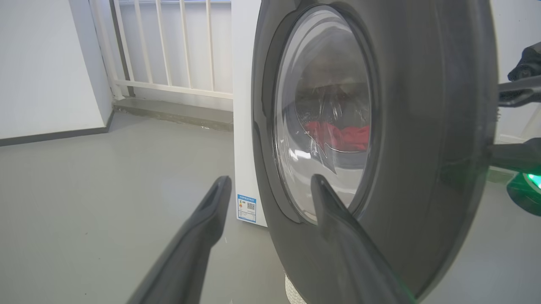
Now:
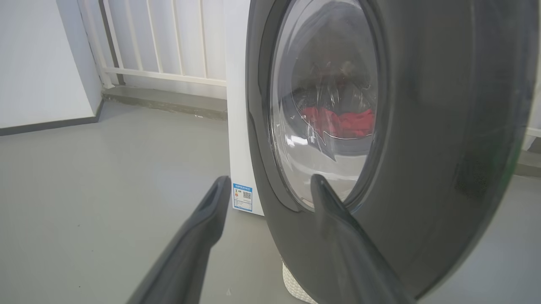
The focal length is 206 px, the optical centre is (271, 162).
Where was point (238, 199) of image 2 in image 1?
[242, 209]
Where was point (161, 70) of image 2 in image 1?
[170, 83]
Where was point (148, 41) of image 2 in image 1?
[158, 56]
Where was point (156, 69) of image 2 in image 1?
[165, 82]
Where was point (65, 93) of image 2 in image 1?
[78, 104]
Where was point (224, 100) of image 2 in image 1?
[230, 112]
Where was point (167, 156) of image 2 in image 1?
[174, 166]
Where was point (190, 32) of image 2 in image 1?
[199, 47]
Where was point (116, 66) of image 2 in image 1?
[127, 78]
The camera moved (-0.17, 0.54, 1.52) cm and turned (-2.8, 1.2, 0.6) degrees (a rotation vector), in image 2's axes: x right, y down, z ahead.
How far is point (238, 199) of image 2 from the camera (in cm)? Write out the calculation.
In image 1: (242, 209)
Lens distortion: small
Corrected for the turn = (242, 209) rotated by (2.8, -1.2, -0.6) degrees = (238, 199)
Parallax in x = 238 - 238 = 0 px, too small to triangulate
Depth ≈ 65.1 cm
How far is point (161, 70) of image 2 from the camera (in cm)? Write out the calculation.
In image 1: (170, 83)
Lens distortion: small
Corrected for the turn = (170, 83) rotated by (2.8, -1.2, -0.6) degrees = (162, 71)
Parallax in x = 162 - 161 = 1 px, too small to triangulate
Depth ≈ 126.4 cm
